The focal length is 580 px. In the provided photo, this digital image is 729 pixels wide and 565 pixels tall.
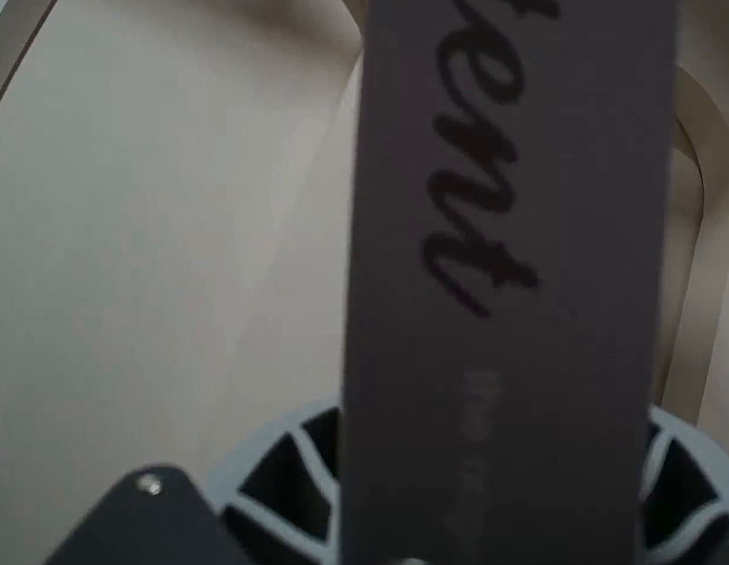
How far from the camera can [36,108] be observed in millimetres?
1459

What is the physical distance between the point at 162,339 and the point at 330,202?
53.2 cm

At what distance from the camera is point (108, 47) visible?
149.6 centimetres

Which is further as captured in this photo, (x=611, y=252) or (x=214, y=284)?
(x=214, y=284)

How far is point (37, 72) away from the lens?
1.461 meters

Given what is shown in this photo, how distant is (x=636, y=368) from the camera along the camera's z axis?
0.189 feet

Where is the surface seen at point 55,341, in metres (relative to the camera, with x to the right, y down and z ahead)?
(-0.746, 0.146, 1.455)

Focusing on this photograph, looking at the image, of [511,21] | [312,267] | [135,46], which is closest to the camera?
[511,21]

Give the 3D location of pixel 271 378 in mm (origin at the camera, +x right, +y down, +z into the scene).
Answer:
(-214, 218, 1366)

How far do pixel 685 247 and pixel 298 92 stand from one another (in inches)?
53.62

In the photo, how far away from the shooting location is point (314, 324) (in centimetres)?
138.8

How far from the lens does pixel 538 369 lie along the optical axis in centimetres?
6.0

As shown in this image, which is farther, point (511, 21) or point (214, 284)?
point (214, 284)

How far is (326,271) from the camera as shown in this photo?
1398 mm

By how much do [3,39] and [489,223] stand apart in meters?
1.645

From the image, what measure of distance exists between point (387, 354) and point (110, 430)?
157.2cm

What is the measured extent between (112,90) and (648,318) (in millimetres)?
1665

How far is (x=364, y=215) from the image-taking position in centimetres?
6.0

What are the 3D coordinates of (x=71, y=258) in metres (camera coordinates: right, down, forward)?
(-0.717, -0.051, 1.467)

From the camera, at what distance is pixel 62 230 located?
1466mm

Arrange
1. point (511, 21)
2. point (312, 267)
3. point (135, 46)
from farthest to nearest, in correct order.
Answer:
1. point (135, 46)
2. point (312, 267)
3. point (511, 21)

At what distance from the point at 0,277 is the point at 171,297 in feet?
1.337

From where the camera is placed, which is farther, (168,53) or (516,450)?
(168,53)
